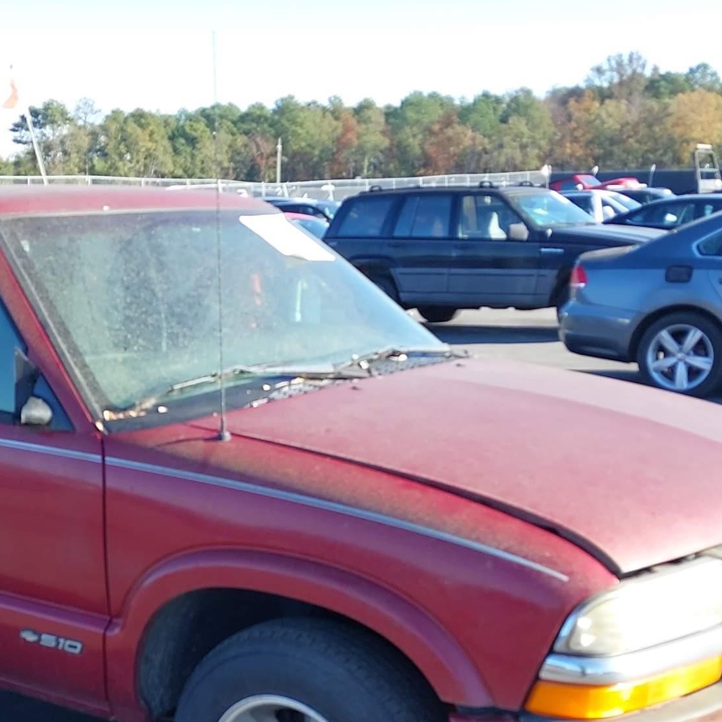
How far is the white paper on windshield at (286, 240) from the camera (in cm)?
469.9
